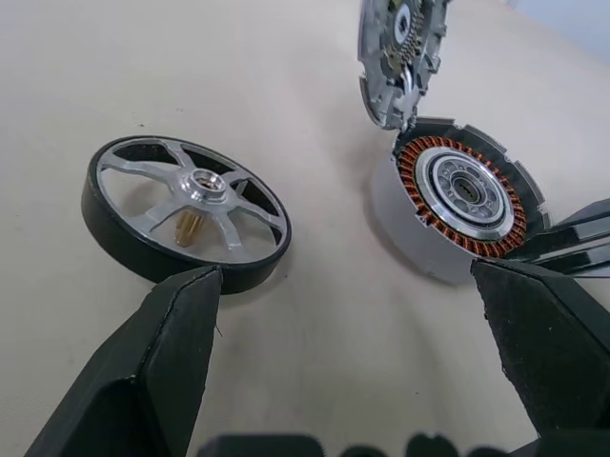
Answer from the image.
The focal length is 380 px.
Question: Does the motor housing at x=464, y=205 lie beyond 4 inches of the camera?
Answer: yep

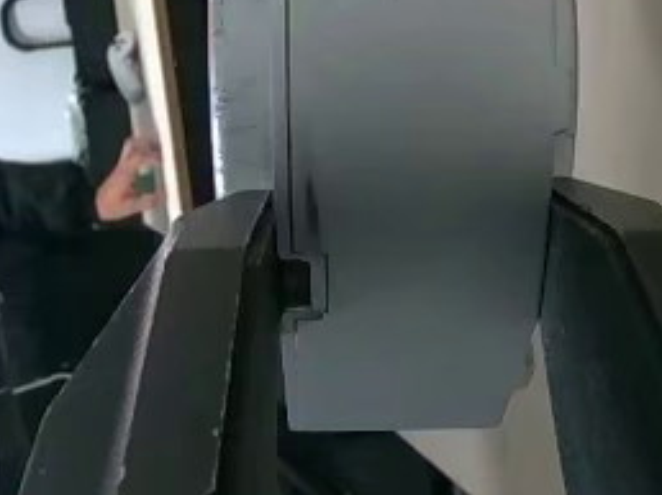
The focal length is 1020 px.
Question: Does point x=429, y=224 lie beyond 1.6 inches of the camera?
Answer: yep

